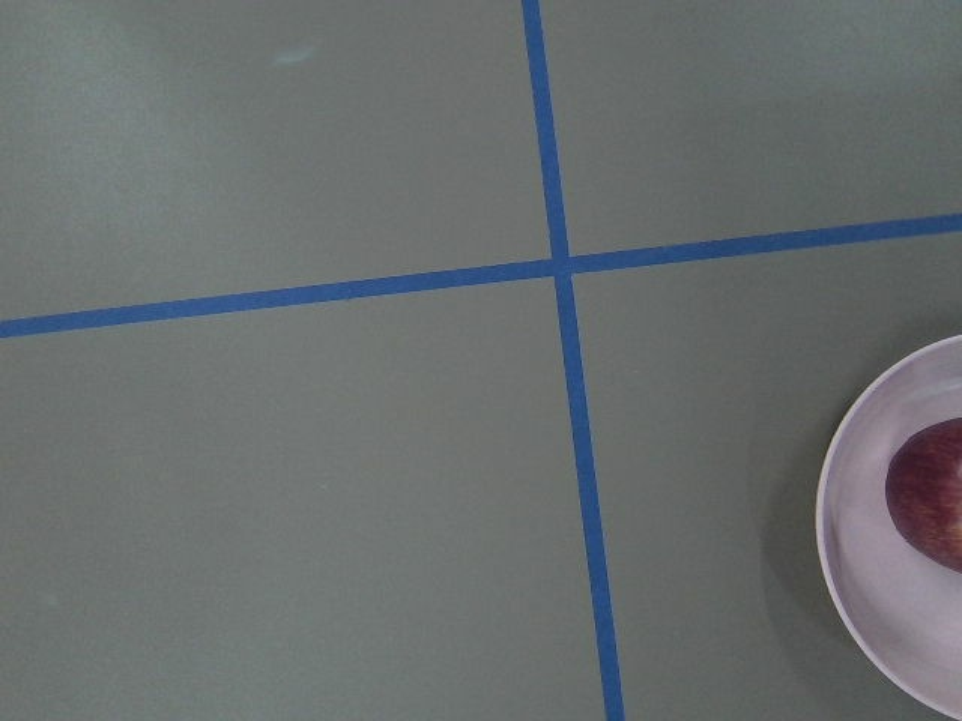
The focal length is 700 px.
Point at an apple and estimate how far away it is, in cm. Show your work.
Location: (931, 490)
Edges: (923, 430), (923, 553)
Span in pixels = 553 - 430 = 123 px
True span ~ 6.0 cm
Distance from the camera = focal length * true span / span in pixels = 700 * 6.0 / 123 = 34.1 cm
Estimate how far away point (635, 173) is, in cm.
39.3
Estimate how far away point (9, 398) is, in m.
0.40
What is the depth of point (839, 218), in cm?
38.7
